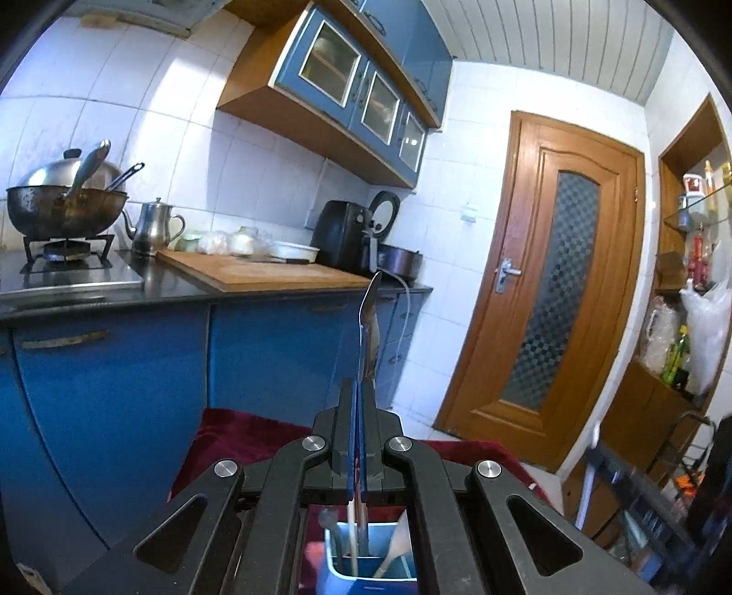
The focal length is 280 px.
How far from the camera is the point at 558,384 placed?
1193 mm

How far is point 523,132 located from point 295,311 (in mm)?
1522

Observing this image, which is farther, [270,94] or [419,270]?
[419,270]

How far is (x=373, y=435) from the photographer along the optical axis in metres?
0.08

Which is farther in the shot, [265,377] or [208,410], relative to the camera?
[265,377]

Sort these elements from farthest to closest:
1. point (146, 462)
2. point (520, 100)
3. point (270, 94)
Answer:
point (520, 100)
point (270, 94)
point (146, 462)

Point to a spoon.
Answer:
(369, 320)

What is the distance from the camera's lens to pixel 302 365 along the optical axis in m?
0.76

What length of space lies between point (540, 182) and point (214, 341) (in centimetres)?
156.7

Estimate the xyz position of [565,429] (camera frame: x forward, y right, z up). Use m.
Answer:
(1.160, 1.138, -0.643)

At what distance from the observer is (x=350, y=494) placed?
0.217ft

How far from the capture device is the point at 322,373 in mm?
873

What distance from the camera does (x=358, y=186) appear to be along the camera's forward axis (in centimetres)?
152.6

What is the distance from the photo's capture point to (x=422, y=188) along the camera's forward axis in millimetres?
1489

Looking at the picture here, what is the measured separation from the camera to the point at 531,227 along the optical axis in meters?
1.20

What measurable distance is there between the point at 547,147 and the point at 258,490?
5.680ft

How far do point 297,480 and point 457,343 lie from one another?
1.52m

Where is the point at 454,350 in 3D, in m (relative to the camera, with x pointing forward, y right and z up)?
(1.488, 0.522, -0.209)

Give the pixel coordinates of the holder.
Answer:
(377, 557)

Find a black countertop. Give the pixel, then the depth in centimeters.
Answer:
(174, 279), 45.5 centimeters
